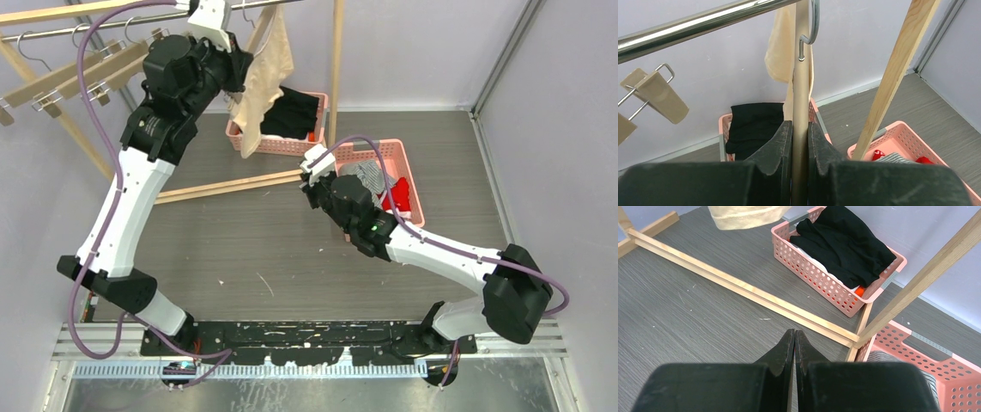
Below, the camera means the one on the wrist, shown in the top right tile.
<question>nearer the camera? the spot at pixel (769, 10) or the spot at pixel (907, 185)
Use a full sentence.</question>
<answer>In this photo, of the spot at pixel (769, 10) and the spot at pixel (907, 185), the one closer to the camera is the spot at pixel (907, 185).</answer>
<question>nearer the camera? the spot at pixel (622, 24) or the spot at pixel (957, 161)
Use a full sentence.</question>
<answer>In this photo, of the spot at pixel (622, 24) and the spot at pixel (957, 161), the one closer to the camera is the spot at pixel (622, 24).</answer>
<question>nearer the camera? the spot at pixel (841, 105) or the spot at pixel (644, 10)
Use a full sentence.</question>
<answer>In this photo, of the spot at pixel (841, 105) and the spot at pixel (644, 10), the one closer to the camera is the spot at pixel (644, 10).</answer>
